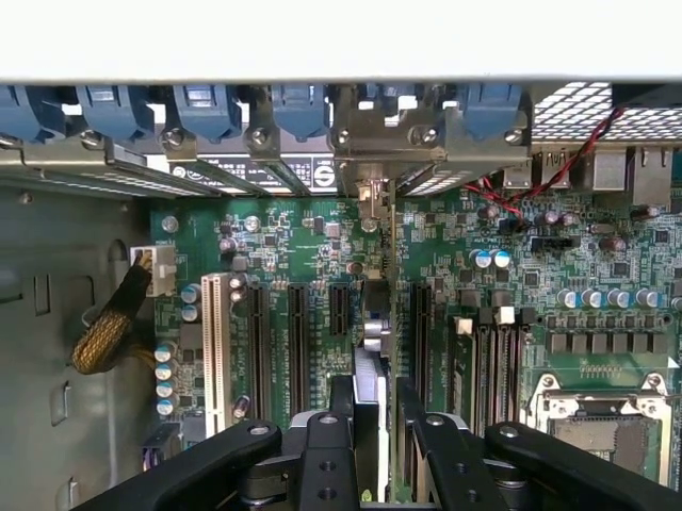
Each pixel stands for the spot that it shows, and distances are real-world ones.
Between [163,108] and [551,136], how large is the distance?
144 mm

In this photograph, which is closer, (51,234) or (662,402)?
(51,234)

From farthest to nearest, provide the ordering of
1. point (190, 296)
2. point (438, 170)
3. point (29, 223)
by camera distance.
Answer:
point (190, 296) → point (29, 223) → point (438, 170)

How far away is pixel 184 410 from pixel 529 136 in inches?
7.92

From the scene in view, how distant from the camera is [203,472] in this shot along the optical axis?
83mm

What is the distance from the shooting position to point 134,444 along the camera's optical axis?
20.4 cm

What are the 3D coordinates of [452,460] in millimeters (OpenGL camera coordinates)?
(23, -40, -84)

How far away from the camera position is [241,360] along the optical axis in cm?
21.5

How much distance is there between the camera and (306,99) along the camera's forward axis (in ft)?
0.28

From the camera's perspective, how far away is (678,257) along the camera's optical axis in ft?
0.69

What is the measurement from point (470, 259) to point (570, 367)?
7.8 centimetres

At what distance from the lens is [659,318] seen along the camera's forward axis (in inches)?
8.42

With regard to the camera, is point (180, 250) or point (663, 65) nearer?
point (663, 65)

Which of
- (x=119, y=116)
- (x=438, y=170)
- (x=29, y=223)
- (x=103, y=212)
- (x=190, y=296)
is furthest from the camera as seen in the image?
(x=190, y=296)

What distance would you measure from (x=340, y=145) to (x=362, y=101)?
0.01 metres

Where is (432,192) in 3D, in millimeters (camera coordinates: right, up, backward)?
(38, 29, -175)

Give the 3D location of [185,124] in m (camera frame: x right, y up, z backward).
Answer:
(-0.033, 0.029, -0.089)

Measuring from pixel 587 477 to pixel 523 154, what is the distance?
0.07 metres

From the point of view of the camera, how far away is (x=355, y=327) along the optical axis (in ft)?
0.70

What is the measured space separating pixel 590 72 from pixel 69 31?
0.239ft

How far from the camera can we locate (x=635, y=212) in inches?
8.12

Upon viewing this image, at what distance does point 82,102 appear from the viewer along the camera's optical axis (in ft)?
0.28

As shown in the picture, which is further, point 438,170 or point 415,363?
point 415,363
